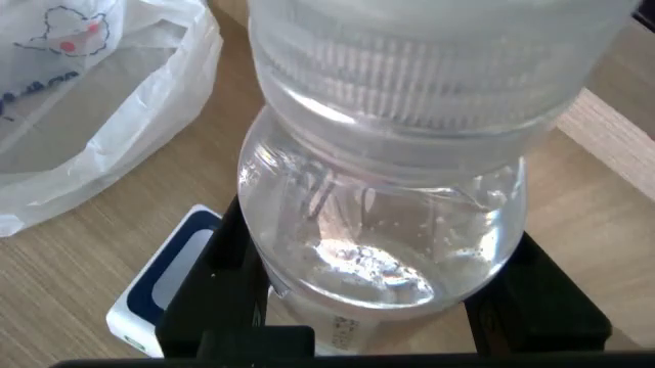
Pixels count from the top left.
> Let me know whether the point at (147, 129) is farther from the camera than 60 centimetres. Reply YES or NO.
NO
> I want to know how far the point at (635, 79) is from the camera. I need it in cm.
21.0 centimetres
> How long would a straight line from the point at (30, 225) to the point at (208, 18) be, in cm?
24.5 centimetres
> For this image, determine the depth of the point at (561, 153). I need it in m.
0.360 metres
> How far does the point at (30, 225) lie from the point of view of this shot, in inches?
10.8 inches
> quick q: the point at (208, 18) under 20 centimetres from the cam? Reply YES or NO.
NO
